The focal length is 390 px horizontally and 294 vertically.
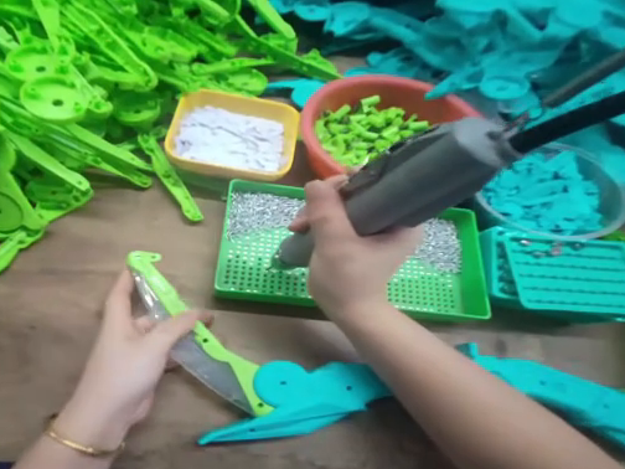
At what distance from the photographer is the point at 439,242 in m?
0.428

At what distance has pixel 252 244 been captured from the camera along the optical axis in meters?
0.370

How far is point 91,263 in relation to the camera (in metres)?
0.315

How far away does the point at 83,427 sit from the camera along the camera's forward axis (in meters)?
0.185

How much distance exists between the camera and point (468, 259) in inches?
16.49

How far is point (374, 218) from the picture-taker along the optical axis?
24.1cm

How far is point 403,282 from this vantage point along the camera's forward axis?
0.402 m

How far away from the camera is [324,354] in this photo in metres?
0.345

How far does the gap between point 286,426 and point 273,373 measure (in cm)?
5.0

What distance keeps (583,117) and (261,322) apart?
267mm

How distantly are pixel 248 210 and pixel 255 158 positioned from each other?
0.071 meters

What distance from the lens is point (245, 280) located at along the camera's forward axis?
0.345 m

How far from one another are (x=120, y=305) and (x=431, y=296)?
289mm

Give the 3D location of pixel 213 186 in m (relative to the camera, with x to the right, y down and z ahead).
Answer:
(-0.105, -0.066, 0.418)

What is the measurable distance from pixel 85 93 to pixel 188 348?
10.28 inches

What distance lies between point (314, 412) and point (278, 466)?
6.8 centimetres

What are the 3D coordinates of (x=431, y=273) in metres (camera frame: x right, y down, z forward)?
(0.112, 0.053, 0.416)

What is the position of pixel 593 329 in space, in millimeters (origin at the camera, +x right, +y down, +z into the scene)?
(273, 131, 448)
